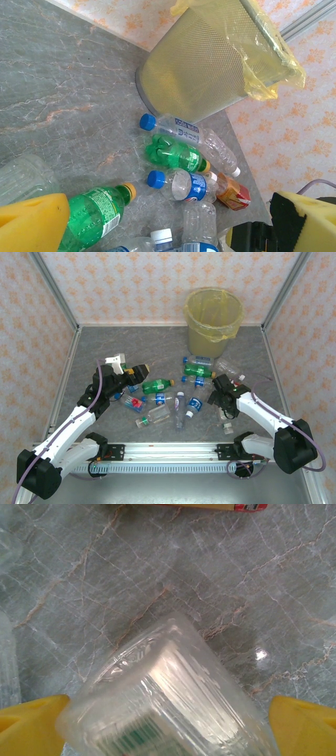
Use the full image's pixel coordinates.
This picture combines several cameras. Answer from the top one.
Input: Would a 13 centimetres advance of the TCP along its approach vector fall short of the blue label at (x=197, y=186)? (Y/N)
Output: Y
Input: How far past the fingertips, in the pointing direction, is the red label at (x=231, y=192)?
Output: 29.2 centimetres
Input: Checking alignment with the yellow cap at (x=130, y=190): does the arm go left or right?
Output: left
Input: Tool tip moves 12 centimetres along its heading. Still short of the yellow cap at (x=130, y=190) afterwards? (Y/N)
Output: Y
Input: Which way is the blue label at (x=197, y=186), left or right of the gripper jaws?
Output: right
